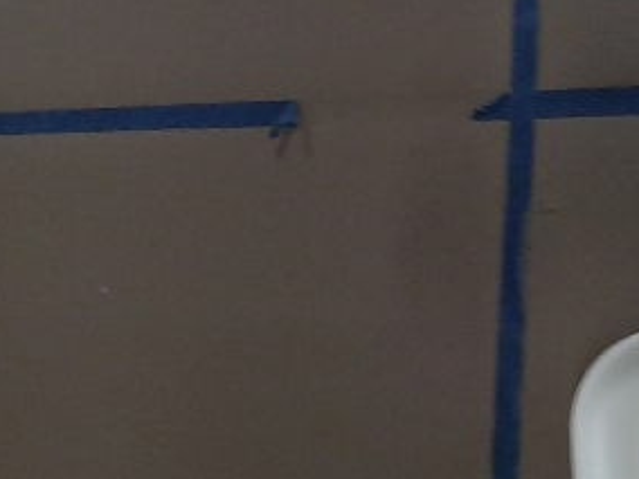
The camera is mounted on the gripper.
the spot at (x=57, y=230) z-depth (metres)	0.452
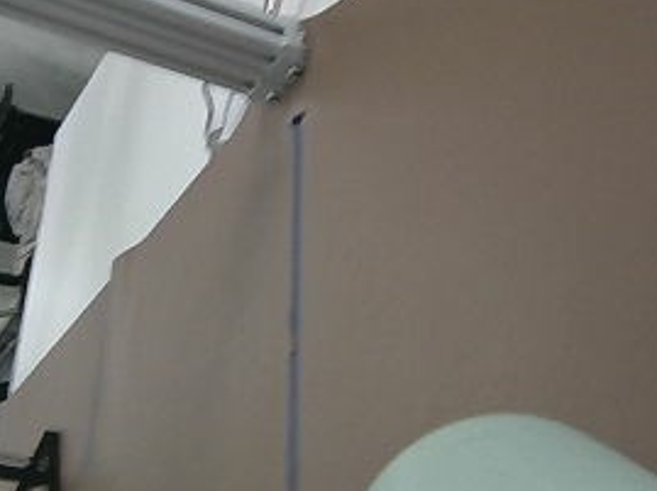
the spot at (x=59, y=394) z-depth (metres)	1.164
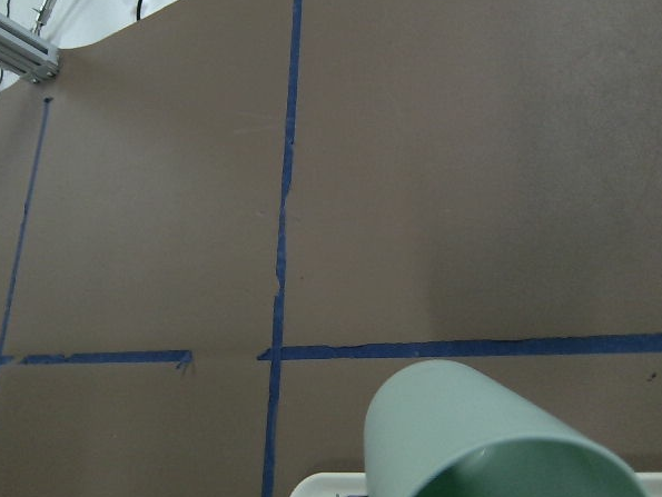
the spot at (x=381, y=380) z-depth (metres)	0.345
